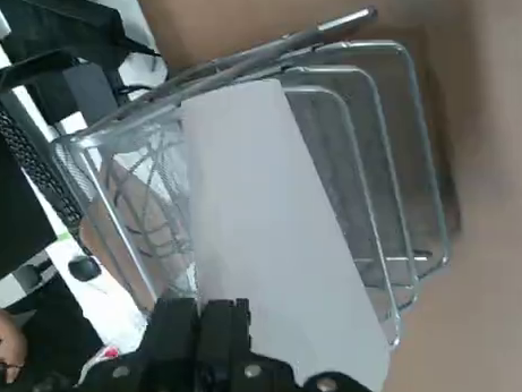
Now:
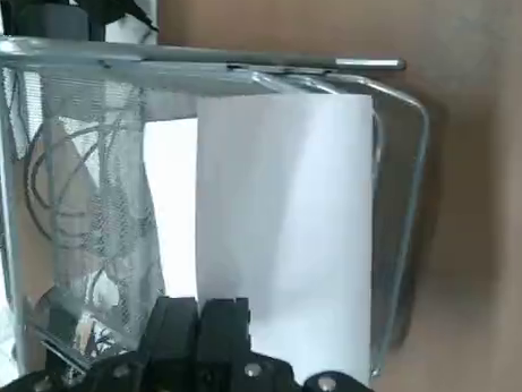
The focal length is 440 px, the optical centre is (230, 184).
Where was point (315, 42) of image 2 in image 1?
[295, 18]
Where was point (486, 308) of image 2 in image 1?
[516, 177]
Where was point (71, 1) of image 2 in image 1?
[81, 60]
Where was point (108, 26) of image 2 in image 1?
[120, 69]
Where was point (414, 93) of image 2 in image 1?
[389, 32]
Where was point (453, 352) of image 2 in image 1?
[504, 221]
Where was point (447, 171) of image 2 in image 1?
[443, 81]
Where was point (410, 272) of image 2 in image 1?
[445, 171]
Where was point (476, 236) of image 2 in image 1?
[485, 123]
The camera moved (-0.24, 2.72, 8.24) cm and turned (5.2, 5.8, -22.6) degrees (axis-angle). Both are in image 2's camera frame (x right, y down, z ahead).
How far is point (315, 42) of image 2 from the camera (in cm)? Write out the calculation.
Match in image 1: (295, 18)
Lens distortion: small
Without the rotation = (295, 18) rotated by (-5.2, -5.8, 22.6) degrees = (299, 91)
Disparity in y = 91 − 42 = 49 px
Pixels from centre = 91 − 184 = -93 px
Depth = (focal length × move down − pixels from centre × move ahead) / disparity = (440 × 2.72 − (-93) × 8.24) / 49 = (1196.8 − (-766.32)) / 49 = 1963.12 / 49 = 40.1 cm
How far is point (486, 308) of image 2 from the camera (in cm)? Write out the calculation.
Match in image 1: (516, 177)
Lens distortion: small
Without the rotation = (516, 177) rotated by (-5.2, -5.8, 22.6) degrees = (435, 313)
Disparity in x = 435 − 486 = -51 px
Pixels from centre = 435 − 230 = 205 px
Depth = (focal length × move right − pixels from centre × move ahead) / disparity = (440 × (-0.24) − 205 × 8.24) / (-51) = (-105.6 − 1689.2) / (-51) = -1794.8 / (-51) = 35.2 cm
